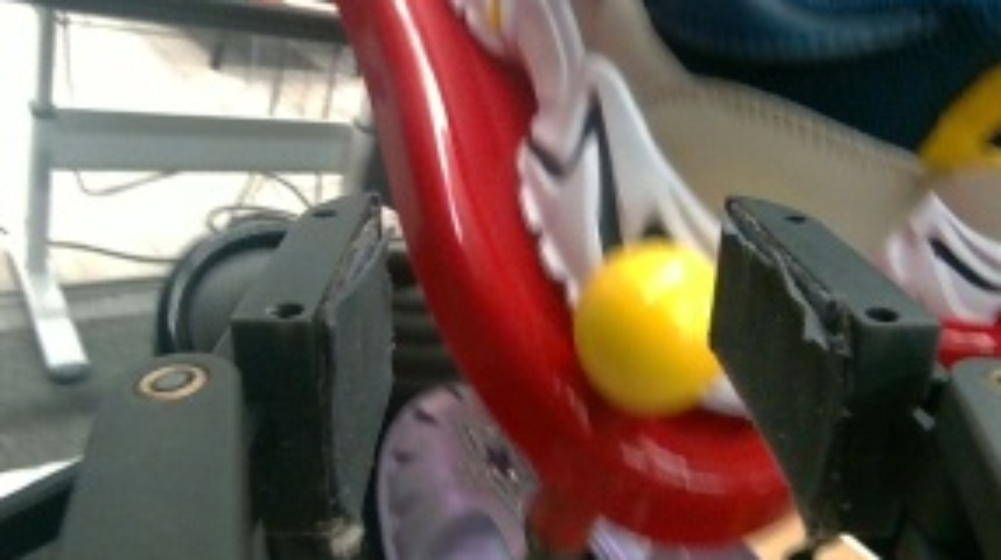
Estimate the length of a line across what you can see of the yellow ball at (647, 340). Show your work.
Actual span: about 3.3 cm
Endpoints: (641, 243), (652, 414)
Apparent span = sqrt((652 - 641)^2 + (414 - 243)^2) = 171 px
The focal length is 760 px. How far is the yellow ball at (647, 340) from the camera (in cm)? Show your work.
Distance = focal length * actual span / apparent span = 760 * 3.3 / 171 = 14.7 cm
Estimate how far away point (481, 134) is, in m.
0.195
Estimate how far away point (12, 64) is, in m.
1.596
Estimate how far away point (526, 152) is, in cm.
19.6
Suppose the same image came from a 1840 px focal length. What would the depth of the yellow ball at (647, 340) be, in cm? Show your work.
Distance = focal length * actual span / apparent span = 1840 * 3.3 / 171 = 35.5 cm
